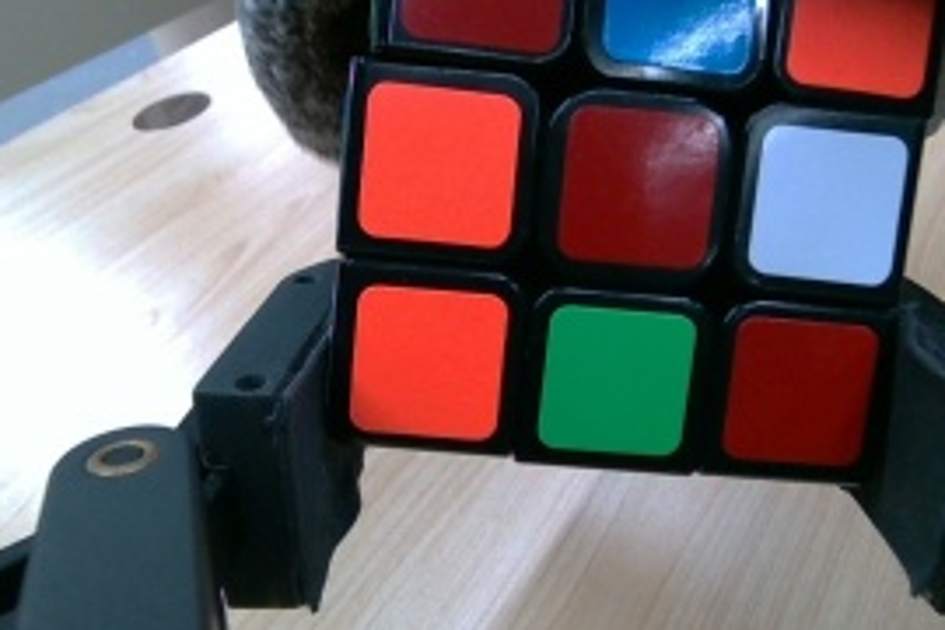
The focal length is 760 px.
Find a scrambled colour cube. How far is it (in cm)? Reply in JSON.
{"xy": [635, 173], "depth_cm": 7.9}
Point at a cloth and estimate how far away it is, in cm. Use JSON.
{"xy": [299, 22], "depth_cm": 11.7}
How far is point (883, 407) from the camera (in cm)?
8.5
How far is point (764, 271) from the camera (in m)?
0.08
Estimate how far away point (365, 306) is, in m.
0.08
